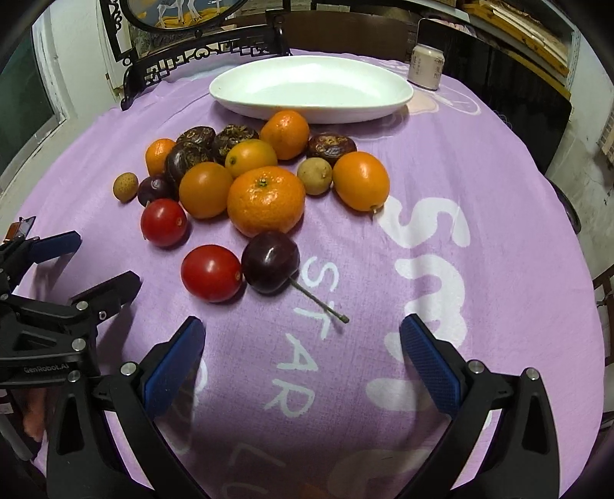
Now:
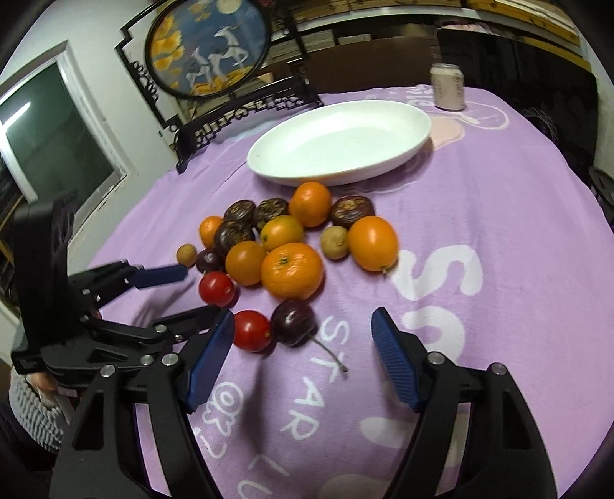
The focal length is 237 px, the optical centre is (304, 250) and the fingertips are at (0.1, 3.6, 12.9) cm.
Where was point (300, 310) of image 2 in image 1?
[283, 244]
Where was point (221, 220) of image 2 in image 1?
[175, 143]
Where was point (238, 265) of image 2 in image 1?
[198, 188]
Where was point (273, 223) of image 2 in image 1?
[243, 145]
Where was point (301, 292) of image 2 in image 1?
[282, 223]
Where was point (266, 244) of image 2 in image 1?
[233, 168]
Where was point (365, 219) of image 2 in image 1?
[354, 154]
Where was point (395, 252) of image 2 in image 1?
[386, 192]
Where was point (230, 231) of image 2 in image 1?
[187, 152]
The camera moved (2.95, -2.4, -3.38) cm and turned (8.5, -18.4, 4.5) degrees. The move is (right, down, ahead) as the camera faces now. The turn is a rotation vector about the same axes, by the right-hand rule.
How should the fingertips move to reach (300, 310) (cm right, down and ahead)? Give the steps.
Match in image 1: (283, 244)
Lens distortion: small
Without the rotation = (283, 244) rotated by (-8.5, 18.4, -4.5) degrees = (361, 279)
Disparity in x = 361 - 300 = 61 px
Pixels from centre = 361 - 304 = 57 px
Depth = (focal length × move right - pixels from centre × move ahead) / disparity = (237 × 2.95 - 57 × (-3.38)) / 61 = (699.15 - (-192.66)) / 61 = 891.81 / 61 = 14.6 cm
Right of the camera = (x - centre x) × depth / focal length = (300 - 304) × 14.6 / 237 = -0.2 cm
Down from the camera = (y - centre y) × depth / focal length = (310 - 250) × 14.6 / 237 = 3.7 cm
From the fingertips = (right, down, depth) - fingertips = (-0.2, 3.7, 14.6) - (0.1, 3.6, 12.9) = (-0.3, 0.1, 1.7) cm
Between the fingers? no
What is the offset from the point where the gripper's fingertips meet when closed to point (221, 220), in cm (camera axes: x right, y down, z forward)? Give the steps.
Match in image 1: (175, 143)
Lens distortion: too large to triangulate
Depth ≈ 23.1 cm
Right of the camera ≈ -8.4 cm
Down from the camera ≈ -3.1 cm
From the fingertips = (right, down, depth) - fingertips = (-8.4, -3.1, 23.1) - (0.1, 3.6, 12.9) = (-8.5, -6.7, 10.2) cm
Between the fingers? no
